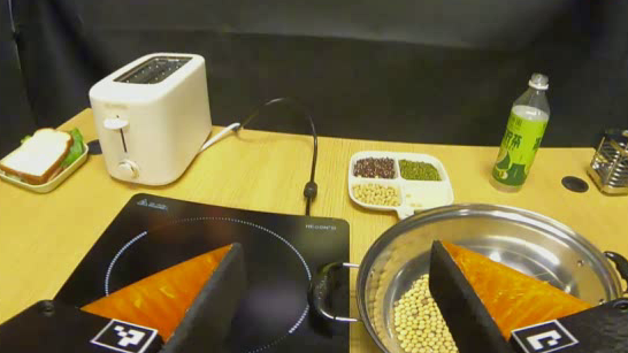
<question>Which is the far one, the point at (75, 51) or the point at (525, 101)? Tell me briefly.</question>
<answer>That's the point at (75, 51).</answer>
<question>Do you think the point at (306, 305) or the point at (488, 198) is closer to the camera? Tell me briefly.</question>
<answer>The point at (306, 305) is in front.</answer>
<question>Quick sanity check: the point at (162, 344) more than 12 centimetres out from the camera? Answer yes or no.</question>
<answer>No.</answer>
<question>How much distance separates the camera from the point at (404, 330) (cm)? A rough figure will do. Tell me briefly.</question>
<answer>28 centimetres from the camera.</answer>
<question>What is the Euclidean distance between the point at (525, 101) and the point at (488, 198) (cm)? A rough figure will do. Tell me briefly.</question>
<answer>About 17 centimetres apart.</answer>
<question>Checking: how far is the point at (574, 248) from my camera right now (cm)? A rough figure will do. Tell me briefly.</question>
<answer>I'd estimate 32 centimetres.</answer>
